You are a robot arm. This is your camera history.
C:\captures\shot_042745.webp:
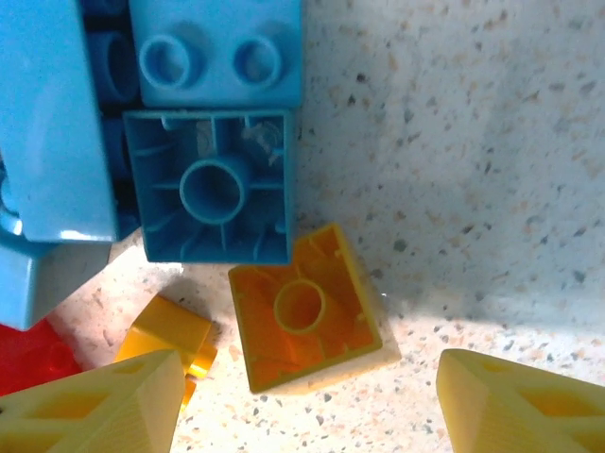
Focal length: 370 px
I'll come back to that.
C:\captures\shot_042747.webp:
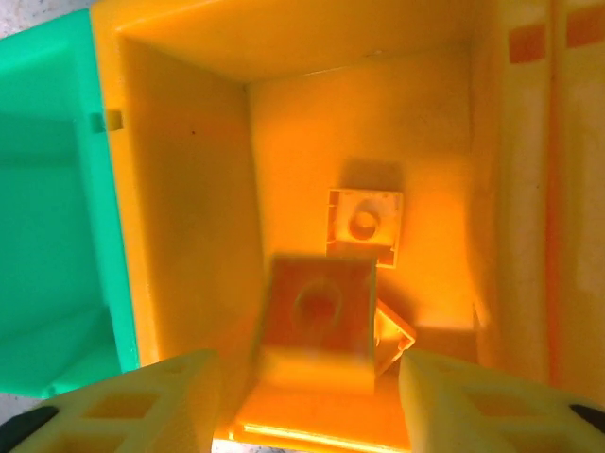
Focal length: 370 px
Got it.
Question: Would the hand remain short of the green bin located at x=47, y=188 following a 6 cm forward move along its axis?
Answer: yes

